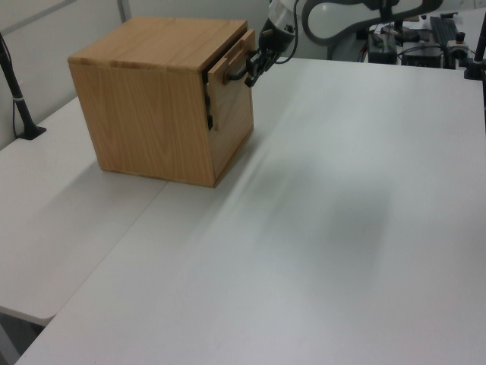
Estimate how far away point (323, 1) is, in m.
0.885
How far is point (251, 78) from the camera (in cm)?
115.2
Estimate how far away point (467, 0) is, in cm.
84.2
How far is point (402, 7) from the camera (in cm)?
84.8
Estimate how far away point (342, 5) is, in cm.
87.5
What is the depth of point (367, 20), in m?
0.876
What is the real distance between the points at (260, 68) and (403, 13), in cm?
37.1
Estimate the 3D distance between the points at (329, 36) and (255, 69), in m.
0.244
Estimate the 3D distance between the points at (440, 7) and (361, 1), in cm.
14.4
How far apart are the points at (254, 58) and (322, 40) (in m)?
0.208
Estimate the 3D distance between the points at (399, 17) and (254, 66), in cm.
34.8
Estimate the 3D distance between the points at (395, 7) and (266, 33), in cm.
30.7
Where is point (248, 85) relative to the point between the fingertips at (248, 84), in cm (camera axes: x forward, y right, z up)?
-1.0, 0.0, -0.6
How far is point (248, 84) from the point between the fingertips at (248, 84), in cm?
1.8
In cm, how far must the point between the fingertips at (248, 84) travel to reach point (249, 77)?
3.0
